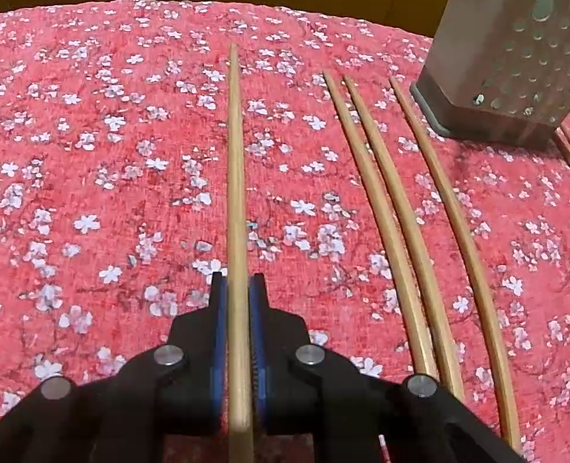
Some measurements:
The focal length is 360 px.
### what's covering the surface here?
a red cloth with white flowers

### For the log: distance between point 0,273 and point 338,32 (centimeters)? Roughly is fine.
29 cm.

### Give an estimate of the distance between the beige perforated utensil holder located at 527,48 and point 351,268. (Unit: centimeters) Roughly is fine.
17 cm.

### how far is it the pale wooden chopstick located at 235,166 to the red floral tablecloth located at 2,196
(Unit: centimeters) Roughly is fine.
11 cm.

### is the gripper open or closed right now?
it's closed around a wooden stick.

### Quick one: depth of the beige perforated utensil holder located at 527,48 (centimeters)? Roughly is fine.
16 cm.

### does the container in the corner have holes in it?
yes, it does

